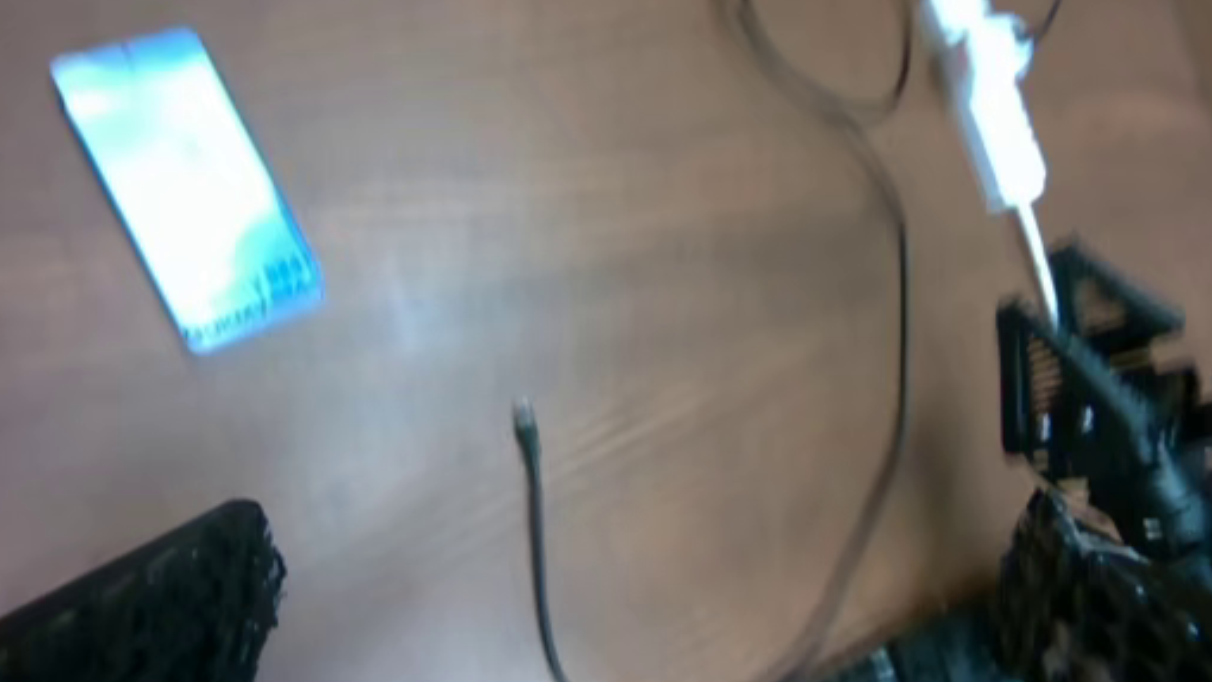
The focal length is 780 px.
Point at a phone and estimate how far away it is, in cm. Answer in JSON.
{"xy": [222, 248], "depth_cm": 42.2}
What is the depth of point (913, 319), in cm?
63.1
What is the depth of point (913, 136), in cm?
68.0
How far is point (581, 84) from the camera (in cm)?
55.0
